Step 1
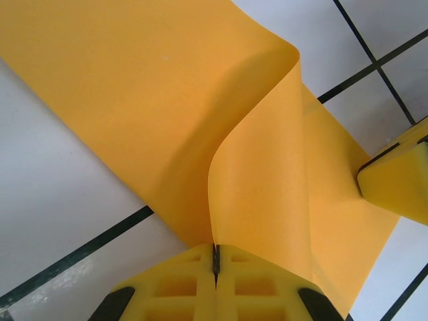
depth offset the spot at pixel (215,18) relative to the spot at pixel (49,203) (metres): 0.03
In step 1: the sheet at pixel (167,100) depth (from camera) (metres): 0.11
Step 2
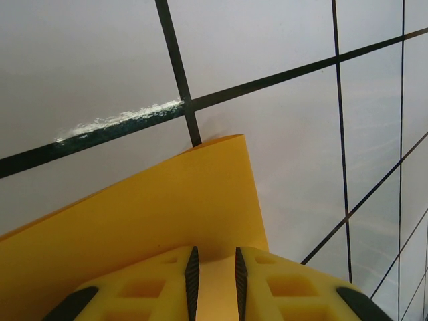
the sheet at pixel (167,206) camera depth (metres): 0.08
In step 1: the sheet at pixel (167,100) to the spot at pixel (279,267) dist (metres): 0.07
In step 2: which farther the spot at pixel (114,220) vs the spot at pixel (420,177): spot at pixel (420,177)
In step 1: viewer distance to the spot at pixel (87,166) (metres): 0.10
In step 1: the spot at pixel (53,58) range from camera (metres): 0.10
